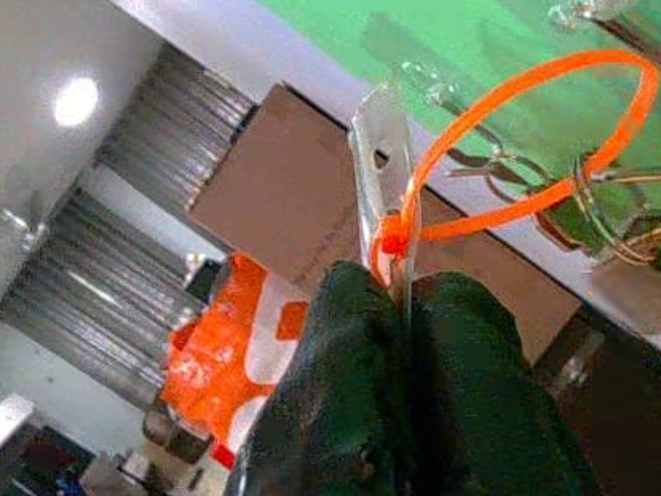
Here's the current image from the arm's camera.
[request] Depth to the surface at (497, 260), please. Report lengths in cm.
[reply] 65.0 cm
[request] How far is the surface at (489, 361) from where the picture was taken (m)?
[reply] 0.070 m
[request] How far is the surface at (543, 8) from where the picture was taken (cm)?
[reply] 9.0 cm
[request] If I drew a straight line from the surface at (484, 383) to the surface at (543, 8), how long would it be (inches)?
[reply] 2.2 in
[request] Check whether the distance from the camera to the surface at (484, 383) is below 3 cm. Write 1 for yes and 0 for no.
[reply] 0
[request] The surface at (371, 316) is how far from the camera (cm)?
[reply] 7.5 cm
